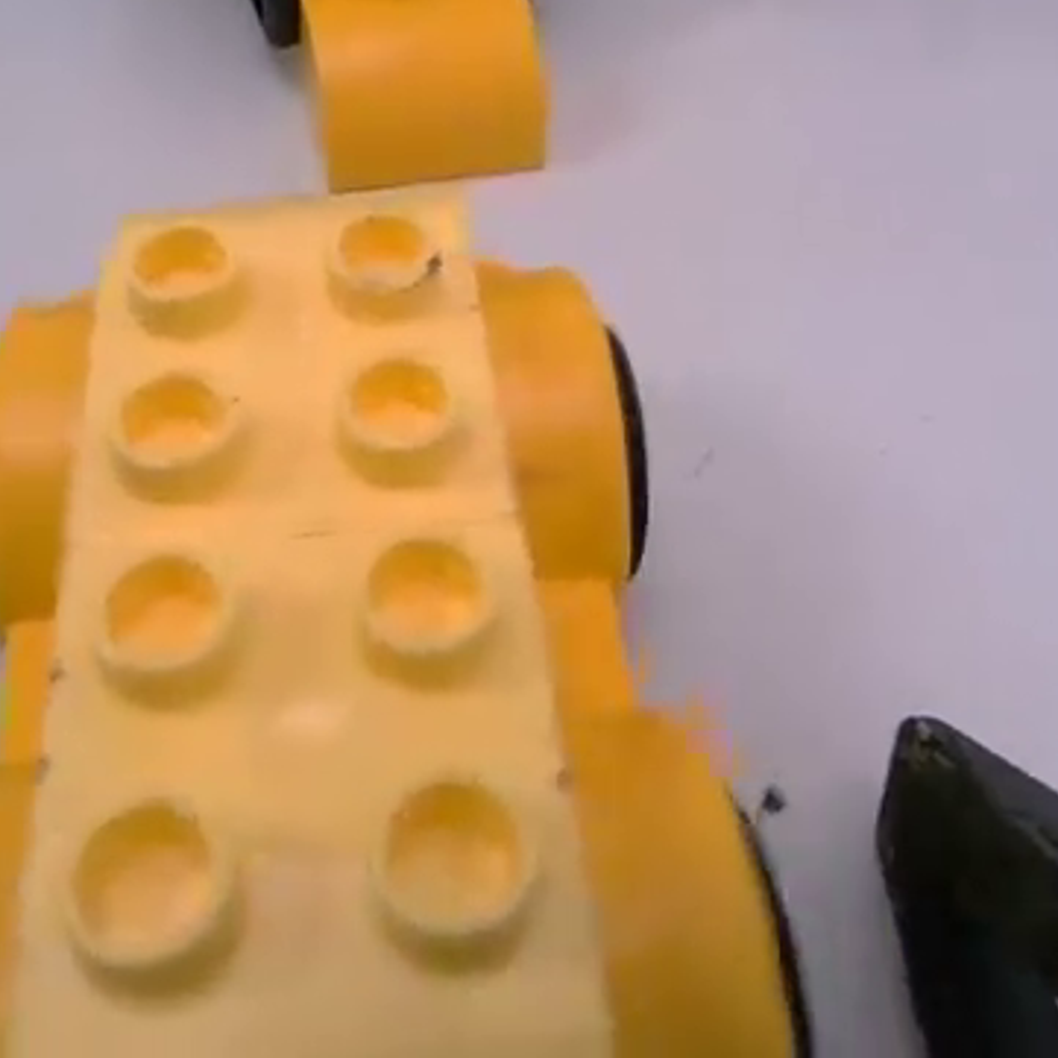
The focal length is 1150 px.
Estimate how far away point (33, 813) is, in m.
0.065
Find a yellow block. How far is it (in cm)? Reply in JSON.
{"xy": [303, 851], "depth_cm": 6.3}
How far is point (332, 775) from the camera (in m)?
0.066
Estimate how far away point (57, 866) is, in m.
0.063
